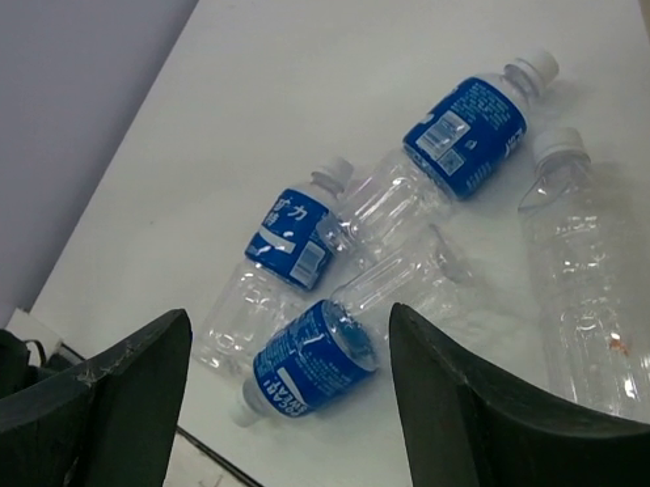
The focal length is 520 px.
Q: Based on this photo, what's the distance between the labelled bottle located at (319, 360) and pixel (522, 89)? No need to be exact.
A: approx. 236 mm
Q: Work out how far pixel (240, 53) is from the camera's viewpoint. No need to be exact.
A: approx. 718 mm
